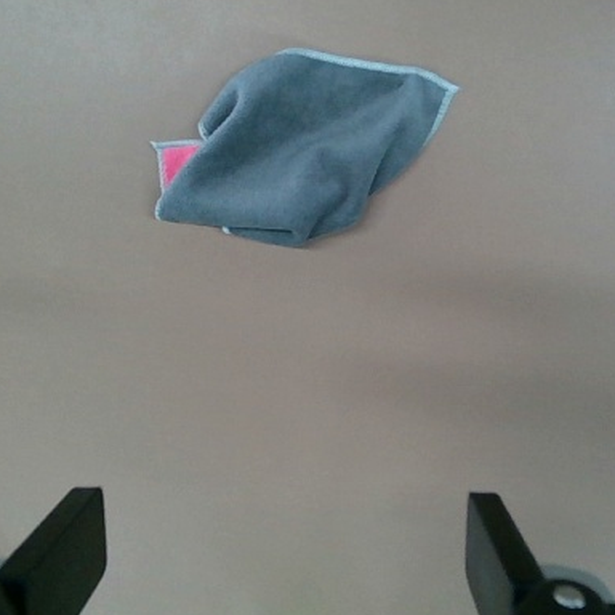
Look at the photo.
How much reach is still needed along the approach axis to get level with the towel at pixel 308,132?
14.7 inches
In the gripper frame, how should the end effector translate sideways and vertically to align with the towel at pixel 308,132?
left 0.2 inches, up 5.5 inches
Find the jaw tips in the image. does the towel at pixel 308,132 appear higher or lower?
higher
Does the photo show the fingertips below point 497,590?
no
